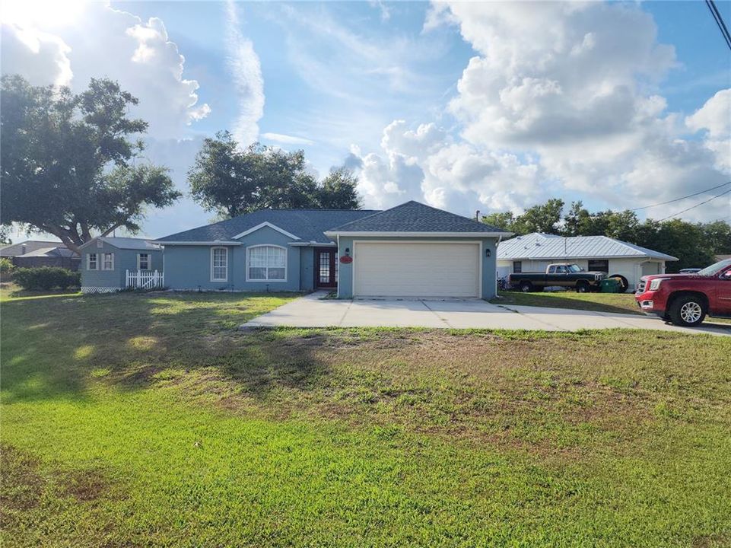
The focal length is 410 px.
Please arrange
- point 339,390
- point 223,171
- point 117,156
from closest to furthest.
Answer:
point 339,390
point 117,156
point 223,171

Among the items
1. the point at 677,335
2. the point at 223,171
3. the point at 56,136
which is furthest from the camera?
the point at 223,171

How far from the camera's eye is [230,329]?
28.8ft

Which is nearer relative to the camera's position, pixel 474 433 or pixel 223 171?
pixel 474 433

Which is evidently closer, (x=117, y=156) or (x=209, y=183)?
(x=117, y=156)

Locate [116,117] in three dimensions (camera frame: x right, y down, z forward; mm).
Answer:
(-15489, -9704, 25703)

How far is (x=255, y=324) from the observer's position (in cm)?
912

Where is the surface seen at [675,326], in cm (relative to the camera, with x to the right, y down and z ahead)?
(719, 123, 961)

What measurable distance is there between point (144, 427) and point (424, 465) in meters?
2.95

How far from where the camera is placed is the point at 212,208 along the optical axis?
36844 millimetres

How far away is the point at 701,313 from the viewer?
9695 millimetres

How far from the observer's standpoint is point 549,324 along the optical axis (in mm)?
9469

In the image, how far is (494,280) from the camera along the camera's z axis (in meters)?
16.0

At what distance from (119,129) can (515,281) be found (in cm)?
2626

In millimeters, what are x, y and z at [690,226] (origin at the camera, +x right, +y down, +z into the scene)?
(32066, -4693, 40875)

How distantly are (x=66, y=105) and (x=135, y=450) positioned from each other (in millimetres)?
25340

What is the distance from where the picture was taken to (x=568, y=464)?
3619 millimetres

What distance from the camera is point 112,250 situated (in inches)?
832

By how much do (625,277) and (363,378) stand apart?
27544mm

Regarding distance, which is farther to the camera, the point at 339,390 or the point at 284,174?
the point at 284,174

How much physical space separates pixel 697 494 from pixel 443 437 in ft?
6.65

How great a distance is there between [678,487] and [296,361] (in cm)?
469

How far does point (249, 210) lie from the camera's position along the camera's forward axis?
35938mm
